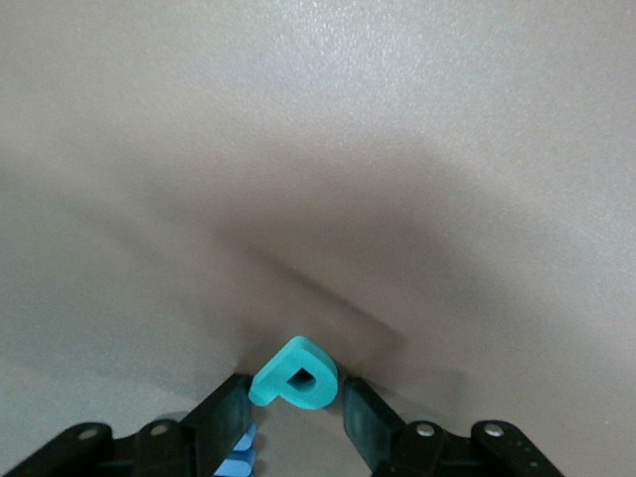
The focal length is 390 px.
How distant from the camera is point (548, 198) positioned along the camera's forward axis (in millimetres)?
124

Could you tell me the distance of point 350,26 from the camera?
0.112 meters

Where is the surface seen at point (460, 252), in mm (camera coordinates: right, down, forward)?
(47, 3, 130)

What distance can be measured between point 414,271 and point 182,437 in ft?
0.287

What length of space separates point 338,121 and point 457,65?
0.039 m

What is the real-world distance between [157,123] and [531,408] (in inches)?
6.68

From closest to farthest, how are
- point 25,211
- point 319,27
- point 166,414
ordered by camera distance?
point 319,27 → point 25,211 → point 166,414

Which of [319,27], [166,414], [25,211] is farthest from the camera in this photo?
[166,414]

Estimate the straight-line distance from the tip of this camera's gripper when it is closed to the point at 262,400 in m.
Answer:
0.024

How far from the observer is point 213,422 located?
12.1 cm

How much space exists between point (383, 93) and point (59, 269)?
12.9 centimetres

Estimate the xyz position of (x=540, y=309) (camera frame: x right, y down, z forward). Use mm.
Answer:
(77, 24, 135)

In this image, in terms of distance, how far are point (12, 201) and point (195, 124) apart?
2.82 inches

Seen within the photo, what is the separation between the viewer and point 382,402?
0.416 feet

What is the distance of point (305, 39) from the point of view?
0.113 m

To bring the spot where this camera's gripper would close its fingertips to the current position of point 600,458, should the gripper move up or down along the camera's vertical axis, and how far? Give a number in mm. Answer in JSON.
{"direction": "down", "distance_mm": 23}

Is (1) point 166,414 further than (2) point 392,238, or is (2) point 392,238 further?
(1) point 166,414

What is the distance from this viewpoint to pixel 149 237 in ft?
0.439

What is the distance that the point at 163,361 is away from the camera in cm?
14.8

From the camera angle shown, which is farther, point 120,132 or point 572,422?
point 572,422

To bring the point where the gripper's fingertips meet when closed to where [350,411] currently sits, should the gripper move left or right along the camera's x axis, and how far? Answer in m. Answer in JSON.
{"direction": "right", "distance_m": 0.021}

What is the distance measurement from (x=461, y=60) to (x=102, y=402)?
0.182 meters

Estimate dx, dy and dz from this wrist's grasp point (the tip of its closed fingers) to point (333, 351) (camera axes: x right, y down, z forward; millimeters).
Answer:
(15, -22, -21)

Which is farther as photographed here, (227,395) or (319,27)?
(227,395)

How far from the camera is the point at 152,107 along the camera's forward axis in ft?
0.398

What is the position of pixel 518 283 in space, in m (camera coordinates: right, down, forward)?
(0.068, 0.014, 0.132)

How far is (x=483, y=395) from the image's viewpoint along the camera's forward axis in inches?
5.74
